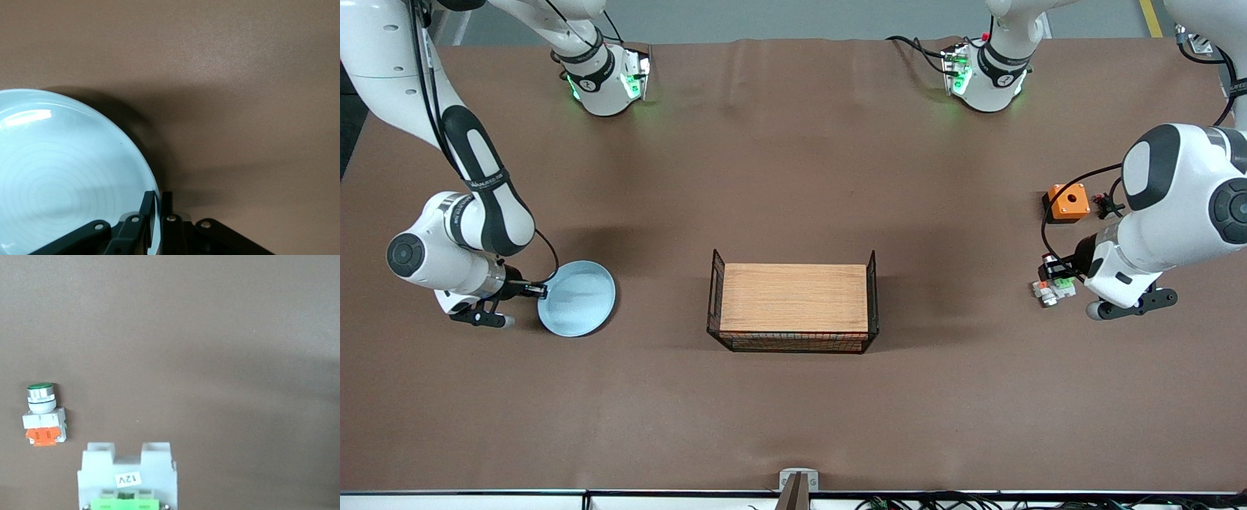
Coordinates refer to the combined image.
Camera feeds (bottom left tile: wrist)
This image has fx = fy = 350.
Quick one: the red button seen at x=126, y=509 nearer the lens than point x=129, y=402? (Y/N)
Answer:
Y.
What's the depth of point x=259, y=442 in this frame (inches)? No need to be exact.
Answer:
The camera is 16 inches from point x=259, y=442.
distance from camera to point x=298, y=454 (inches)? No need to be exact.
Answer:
Approximately 16 inches.
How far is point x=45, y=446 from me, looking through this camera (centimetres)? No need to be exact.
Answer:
I'd estimate 39 centimetres.
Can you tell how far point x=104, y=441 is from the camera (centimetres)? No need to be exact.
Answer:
Maybe 39 centimetres.
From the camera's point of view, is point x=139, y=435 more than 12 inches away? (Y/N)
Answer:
Y.
